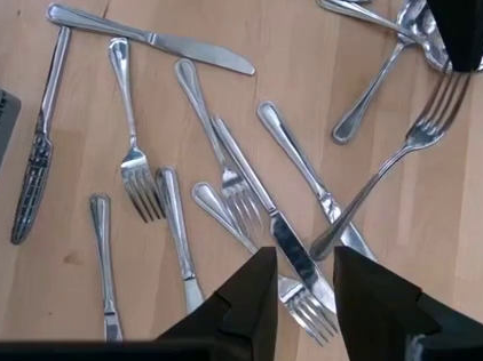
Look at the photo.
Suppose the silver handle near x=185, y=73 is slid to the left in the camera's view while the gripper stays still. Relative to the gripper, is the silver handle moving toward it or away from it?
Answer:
Away from it.
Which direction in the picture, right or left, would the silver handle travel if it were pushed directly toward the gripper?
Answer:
Right.
